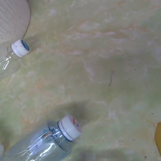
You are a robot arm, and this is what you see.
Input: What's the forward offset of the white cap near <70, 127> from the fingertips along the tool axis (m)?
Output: about 0.085m
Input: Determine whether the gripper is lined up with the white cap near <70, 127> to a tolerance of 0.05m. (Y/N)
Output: N
